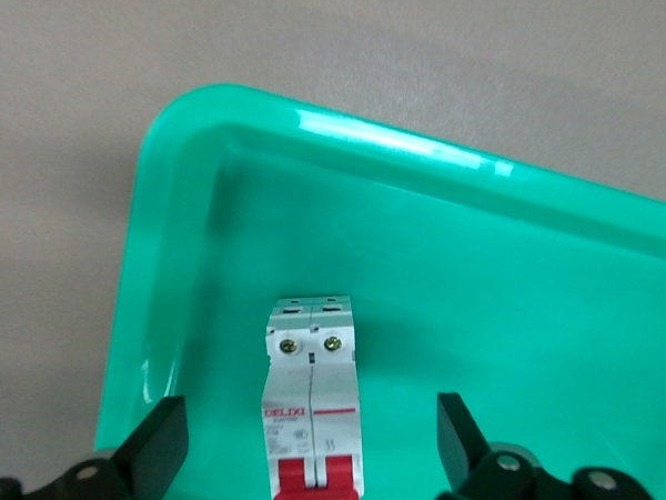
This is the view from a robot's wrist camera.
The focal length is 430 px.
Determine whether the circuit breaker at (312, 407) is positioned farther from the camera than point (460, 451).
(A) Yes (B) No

A

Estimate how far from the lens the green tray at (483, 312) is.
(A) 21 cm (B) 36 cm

A

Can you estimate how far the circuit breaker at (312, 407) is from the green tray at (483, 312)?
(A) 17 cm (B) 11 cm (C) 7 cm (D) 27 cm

B

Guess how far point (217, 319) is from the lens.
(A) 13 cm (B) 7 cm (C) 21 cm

C

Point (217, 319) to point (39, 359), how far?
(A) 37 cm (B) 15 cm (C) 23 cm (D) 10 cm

D

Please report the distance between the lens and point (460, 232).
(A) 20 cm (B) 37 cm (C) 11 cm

A

